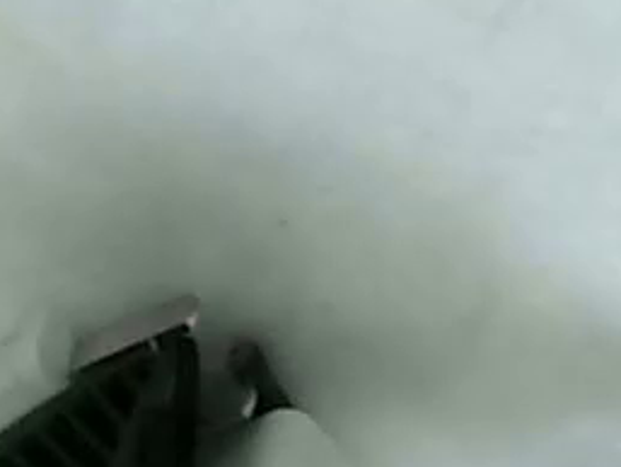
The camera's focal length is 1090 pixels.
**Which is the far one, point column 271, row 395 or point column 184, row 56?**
point column 271, row 395

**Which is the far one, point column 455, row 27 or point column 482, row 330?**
point column 482, row 330

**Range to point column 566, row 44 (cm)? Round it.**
13 centimeters

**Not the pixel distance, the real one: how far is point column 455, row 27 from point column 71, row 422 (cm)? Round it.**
6 centimeters

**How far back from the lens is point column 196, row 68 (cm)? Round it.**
13 centimeters

